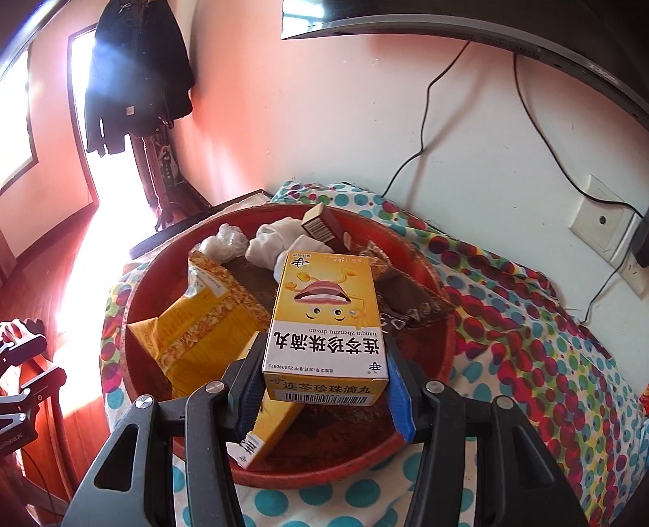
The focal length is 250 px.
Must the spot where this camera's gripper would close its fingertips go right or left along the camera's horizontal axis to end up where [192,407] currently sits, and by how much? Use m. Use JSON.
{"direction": "left", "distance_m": 0.041}

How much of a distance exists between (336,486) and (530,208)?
1.248ft

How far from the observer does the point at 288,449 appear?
153 mm

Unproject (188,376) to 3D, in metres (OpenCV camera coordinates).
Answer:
(-0.096, 0.071, 0.147)

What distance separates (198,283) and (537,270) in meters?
0.41

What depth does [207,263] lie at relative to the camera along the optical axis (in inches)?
8.13

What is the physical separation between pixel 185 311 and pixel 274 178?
2.080 feet

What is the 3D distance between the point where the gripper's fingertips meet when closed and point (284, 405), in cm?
4.8

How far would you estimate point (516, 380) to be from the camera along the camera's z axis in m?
0.19

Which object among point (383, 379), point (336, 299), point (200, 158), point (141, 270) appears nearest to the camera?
point (383, 379)

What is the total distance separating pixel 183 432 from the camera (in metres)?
0.06

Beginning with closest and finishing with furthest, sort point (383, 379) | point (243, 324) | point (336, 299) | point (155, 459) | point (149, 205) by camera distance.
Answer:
point (155, 459), point (383, 379), point (336, 299), point (243, 324), point (149, 205)

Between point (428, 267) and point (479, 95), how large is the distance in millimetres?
254

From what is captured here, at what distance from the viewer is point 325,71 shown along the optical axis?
37.7 centimetres

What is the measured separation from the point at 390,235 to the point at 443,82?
249 millimetres

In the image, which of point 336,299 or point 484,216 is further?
point 484,216

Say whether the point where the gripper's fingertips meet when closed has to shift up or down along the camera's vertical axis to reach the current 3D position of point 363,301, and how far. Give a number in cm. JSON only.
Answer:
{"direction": "up", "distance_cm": 2.4}

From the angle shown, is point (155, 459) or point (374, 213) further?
point (374, 213)

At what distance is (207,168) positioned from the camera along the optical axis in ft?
3.83

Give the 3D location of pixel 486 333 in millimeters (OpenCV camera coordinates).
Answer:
(182, 64, 232)

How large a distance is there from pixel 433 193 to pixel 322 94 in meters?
0.31

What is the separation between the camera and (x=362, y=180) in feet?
1.51

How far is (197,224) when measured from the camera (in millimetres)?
616

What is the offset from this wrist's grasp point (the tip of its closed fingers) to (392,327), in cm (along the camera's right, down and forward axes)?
(4.8, 0.1, 4.5)

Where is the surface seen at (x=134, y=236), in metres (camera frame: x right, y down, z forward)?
(-1.329, -0.276, 1.370)

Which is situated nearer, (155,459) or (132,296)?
(155,459)

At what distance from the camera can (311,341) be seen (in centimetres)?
10.1
